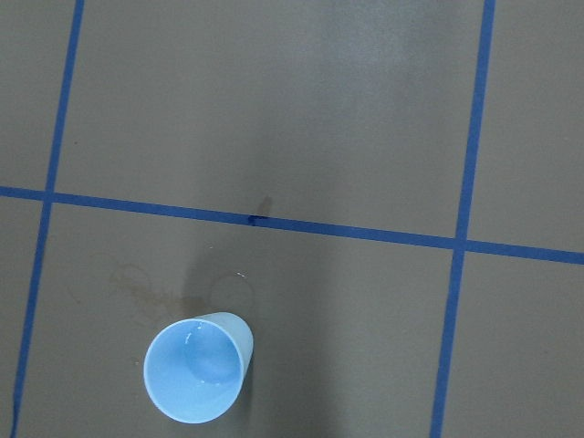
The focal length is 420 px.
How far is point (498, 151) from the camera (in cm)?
38.2
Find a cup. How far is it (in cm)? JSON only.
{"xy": [197, 359], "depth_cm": 38.0}
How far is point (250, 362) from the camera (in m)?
0.382
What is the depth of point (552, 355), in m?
0.376
